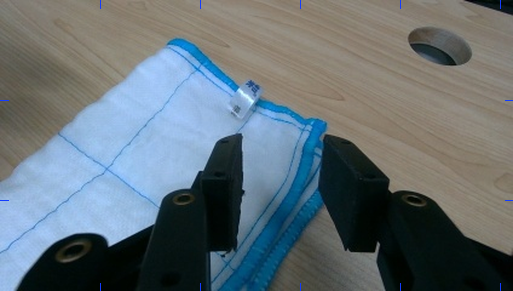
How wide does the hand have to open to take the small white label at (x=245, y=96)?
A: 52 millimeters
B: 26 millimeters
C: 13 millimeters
C
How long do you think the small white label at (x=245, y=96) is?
24 millimeters
